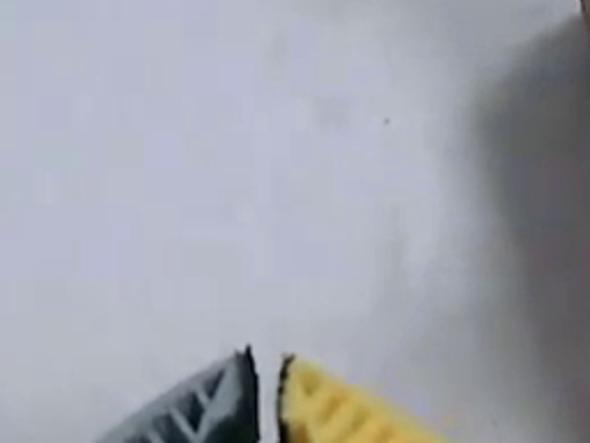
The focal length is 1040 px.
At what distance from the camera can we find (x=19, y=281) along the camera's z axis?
22.5 centimetres

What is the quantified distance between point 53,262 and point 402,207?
2.98 inches

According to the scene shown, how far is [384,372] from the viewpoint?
7.89 inches

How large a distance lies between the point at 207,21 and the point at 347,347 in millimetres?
86

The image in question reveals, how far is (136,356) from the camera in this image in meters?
0.212

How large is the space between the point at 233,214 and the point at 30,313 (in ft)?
0.155

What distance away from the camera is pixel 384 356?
202 mm

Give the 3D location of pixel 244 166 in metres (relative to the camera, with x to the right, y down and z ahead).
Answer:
(-0.011, -0.012, 0.225)

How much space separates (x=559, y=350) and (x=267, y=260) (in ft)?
0.198

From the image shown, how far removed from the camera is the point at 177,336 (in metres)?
0.212

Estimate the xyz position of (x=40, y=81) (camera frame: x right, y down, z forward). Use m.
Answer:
(-0.060, -0.033, 0.245)

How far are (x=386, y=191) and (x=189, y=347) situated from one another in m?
0.051

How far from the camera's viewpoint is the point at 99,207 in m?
0.228

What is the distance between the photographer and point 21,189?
0.235m

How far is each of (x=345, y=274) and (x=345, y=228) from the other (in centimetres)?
1.0

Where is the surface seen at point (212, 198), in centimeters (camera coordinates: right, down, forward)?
(-1.8, -0.5, 22.3)

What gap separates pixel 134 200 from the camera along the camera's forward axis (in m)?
0.227

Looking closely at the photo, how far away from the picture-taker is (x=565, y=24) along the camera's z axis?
0.722 ft
